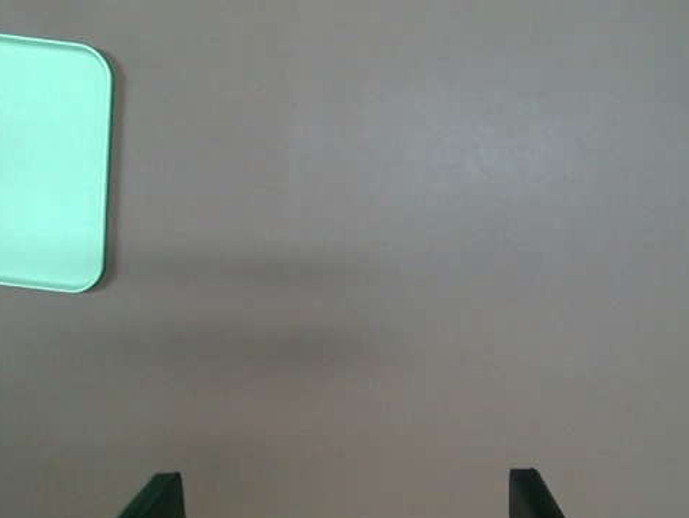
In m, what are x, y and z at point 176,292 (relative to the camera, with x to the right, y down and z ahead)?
(-0.188, 0.038, 0.635)

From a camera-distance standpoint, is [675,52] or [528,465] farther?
[528,465]

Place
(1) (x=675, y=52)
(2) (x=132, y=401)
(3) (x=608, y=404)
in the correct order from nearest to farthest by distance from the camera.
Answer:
(1) (x=675, y=52)
(3) (x=608, y=404)
(2) (x=132, y=401)

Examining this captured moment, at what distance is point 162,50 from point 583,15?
44.8 cm

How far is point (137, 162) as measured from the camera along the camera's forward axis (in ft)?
2.040

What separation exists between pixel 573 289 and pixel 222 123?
16.83 inches

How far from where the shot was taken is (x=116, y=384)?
2.136 ft

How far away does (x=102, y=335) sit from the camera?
2.120ft

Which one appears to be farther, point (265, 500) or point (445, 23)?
point (265, 500)

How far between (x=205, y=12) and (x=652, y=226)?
53.5cm

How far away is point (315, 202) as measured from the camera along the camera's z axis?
2.010 feet

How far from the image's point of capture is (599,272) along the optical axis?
0.598 meters

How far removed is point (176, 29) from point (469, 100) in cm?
32.0

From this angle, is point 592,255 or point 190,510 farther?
point 190,510

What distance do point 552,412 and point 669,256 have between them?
220mm

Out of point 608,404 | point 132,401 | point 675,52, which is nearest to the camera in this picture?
point 675,52

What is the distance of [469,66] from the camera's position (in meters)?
0.585

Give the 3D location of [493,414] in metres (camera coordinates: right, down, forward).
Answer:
(0.173, 0.180, 0.623)

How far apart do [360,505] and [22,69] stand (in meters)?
0.614

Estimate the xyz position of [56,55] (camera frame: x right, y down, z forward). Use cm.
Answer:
(-30.4, -21.6, 61.2)

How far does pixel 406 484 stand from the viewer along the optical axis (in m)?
0.640

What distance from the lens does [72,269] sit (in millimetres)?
636

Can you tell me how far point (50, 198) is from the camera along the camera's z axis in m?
0.630
